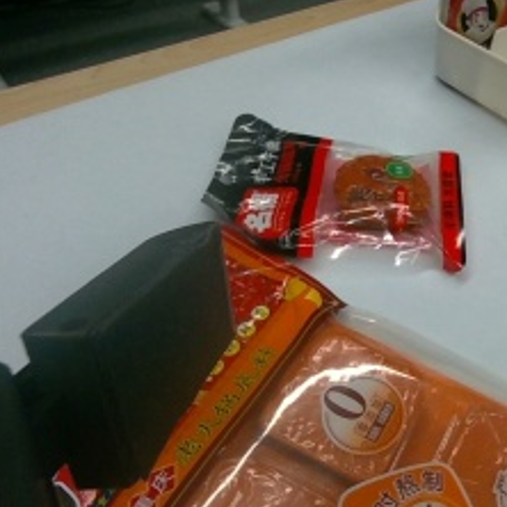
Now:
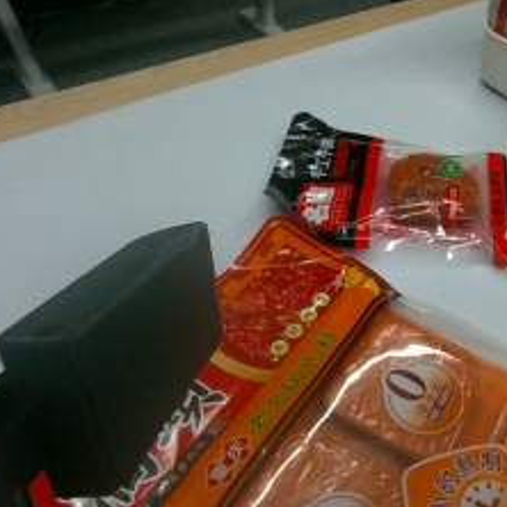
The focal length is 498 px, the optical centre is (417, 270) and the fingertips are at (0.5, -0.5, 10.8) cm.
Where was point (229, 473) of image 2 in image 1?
out of view
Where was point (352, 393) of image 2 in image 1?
[288, 414]
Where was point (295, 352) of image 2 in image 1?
[230, 371]
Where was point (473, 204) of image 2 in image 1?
[423, 207]
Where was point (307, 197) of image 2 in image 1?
[249, 204]
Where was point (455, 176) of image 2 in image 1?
[403, 179]
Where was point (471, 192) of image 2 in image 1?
[420, 195]
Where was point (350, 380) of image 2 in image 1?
[287, 399]
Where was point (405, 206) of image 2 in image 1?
[351, 211]
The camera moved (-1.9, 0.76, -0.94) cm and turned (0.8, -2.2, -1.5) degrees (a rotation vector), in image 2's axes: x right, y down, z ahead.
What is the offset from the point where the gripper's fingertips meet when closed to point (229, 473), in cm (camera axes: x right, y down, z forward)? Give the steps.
Match in image 1: out of view, so can't triangulate
Depth by eye ≈ 19.4 cm
Right of the camera = (x - centre x) × depth / focal length = (229 - 417) × 19.4 / 498 = -7.3 cm
Down from the camera = (y - centre y) × depth / focal length = (473 - 270) × 19.4 / 498 = 7.9 cm
Offset = (right, down, depth) - fingertips = (-7.3, 7.9, 19.4) - (0.5, -0.5, 10.8) = (-7.8, 8.4, 8.6) cm
Between the fingers? no
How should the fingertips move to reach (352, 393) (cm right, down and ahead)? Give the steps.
Match in image 1: (288, 414)
Lens distortion: small
Without the rotation = (288, 414) rotated by (-0.8, 2.2, 1.5) degrees = (304, 417)
Disparity in x = 304 - 352 = -48 px
Pixels from centre = 304 - 417 = -113 px
Depth = (focal length × move right - pixels from centre × move ahead) / disparity = (498 × (-1.9) - (-113) × (-0.94)) / (-48) = (-946.2 - 106.22) / (-48) = -1052.42 / (-48) = 21.9 cm
Right of the camera = (x - centre x) × depth / focal length = (352 - 417) × 21.9 / 498 = -2.9 cm
Down from the camera = (y - centre y) × depth / focal length = (393 - 270) × 21.9 / 498 = 5.4 cm
Offset = (right, down, depth) - fingertips = (-2.9, 5.4, 21.9) - (0.5, -0.5, 10.8) = (-3.4, 5.9, 11.1) cm
Between the fingers? no
